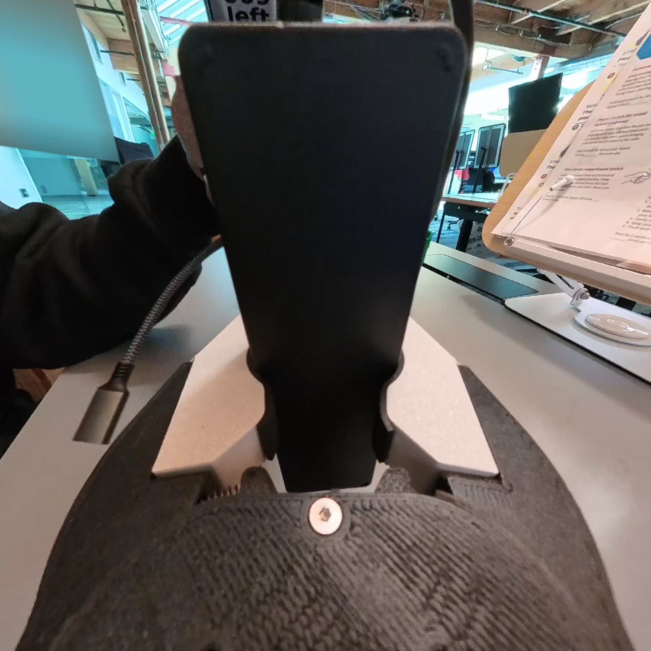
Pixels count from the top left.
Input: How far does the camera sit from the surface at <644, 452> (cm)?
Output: 21.3
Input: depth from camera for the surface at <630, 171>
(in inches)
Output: 11.3
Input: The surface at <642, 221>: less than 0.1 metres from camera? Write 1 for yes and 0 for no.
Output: 0
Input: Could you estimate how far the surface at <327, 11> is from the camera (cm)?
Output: 408.8
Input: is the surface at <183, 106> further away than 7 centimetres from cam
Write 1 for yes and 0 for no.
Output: 1
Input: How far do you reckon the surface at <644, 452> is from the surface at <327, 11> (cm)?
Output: 617.3
